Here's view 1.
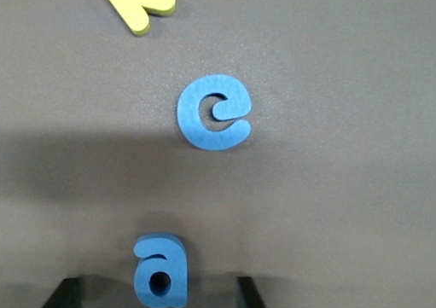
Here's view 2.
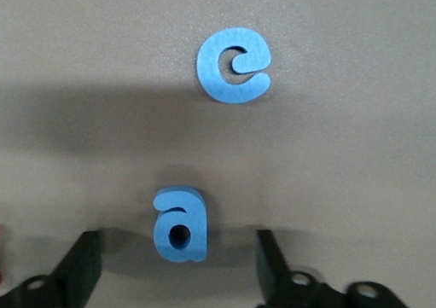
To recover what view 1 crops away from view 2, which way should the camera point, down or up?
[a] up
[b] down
b
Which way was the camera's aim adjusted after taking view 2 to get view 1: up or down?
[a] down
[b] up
b
